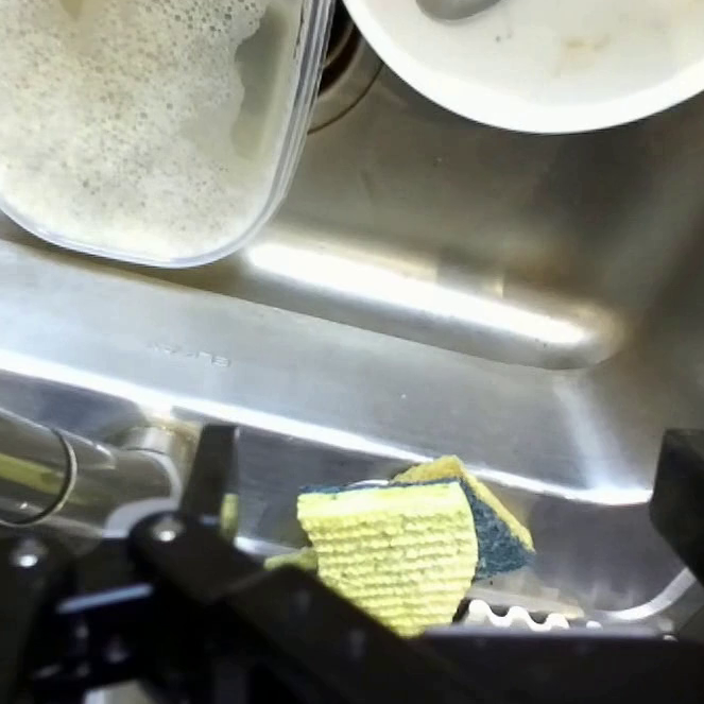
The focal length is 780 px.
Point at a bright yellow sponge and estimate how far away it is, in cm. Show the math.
Position in the image: (393, 533)
Endpoints: (319, 567), (477, 553)
Span in the image = sqrt((477 - 319)^2 + (567 - 553)^2) = 159 px
True span ≈ 6.5 cm
Depth = focal length * true span / span in the image = 780 * 6.5 / 159 = 31.9 cm
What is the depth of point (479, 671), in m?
0.084
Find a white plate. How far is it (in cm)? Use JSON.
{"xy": [567, 61], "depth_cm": 34.8}
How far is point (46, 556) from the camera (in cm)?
10.6
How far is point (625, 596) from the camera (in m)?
0.392
